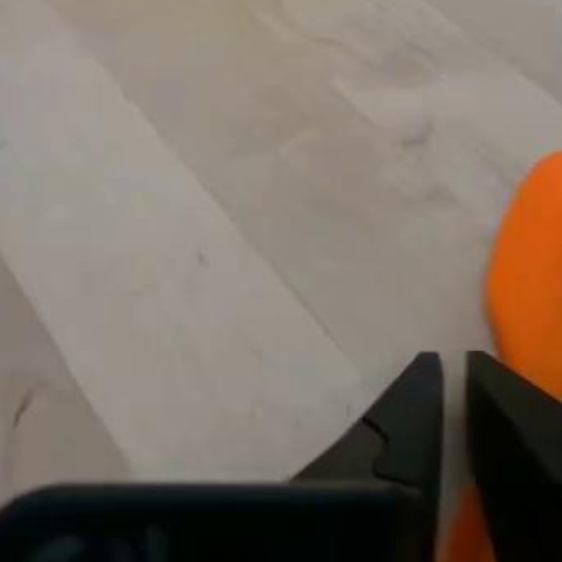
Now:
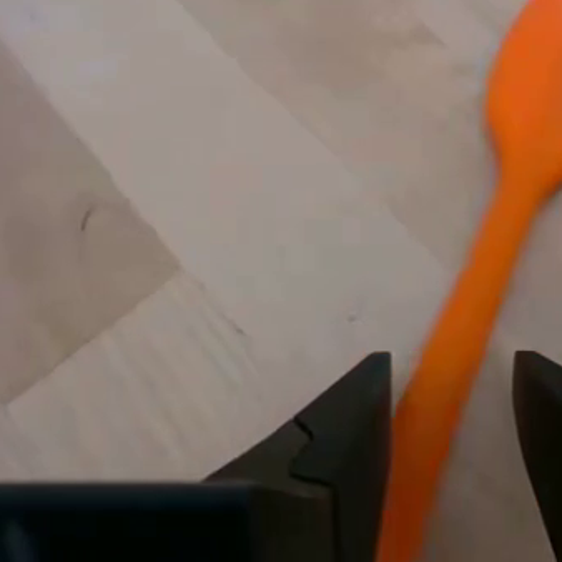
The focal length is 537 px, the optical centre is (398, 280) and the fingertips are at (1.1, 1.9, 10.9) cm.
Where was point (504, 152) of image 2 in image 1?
[510, 352]
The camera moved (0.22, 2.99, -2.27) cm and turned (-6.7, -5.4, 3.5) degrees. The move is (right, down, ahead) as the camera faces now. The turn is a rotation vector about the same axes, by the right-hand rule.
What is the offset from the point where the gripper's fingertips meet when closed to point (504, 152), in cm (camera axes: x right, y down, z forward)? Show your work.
In image 1: (510, 352)
Lens distortion: small
Without the rotation = (510, 352) rotated by (6.7, 5.4, -3.5) degrees = (565, 281)
Parallax in y = 281 - 152 = 129 px
Pixels from centre = 281 - 280 = 1 px
Depth = (focal length * move down - pixels from centre * move ahead) / parallax = (537 * 2.99 - 1 * (-2.27)) / 129 = (1605.63 - (-2.27)) / 129 = 1607.9 / 129 = 12.5 cm
Right of the camera = (x - centre x) * depth / focal length = (504 - 398) * 12.5 / 537 = 2.5 cm
Down from the camera = (y - centre y) * depth / focal length = (152 - 280) * 12.5 / 537 = -3.0 cm
Offset = (right, down, depth) - fingertips = (2.5, -3.0, 12.5) - (1.1, 1.9, 10.9) = (1.4, -4.9, 1.6) cm
If I closed now, would that point be between the fingertips? no
